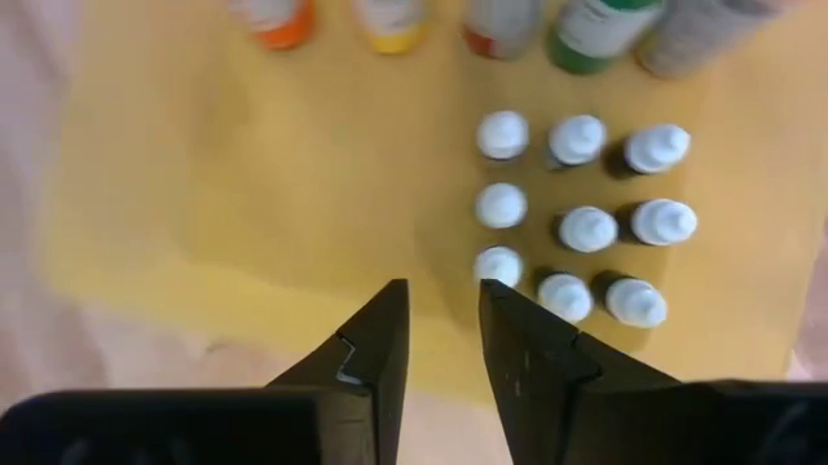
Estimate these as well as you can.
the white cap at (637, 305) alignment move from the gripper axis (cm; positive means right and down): [+7.1, +2.2]
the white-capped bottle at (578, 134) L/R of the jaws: right
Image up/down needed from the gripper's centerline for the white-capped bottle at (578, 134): up
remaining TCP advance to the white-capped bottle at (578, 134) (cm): 5.9
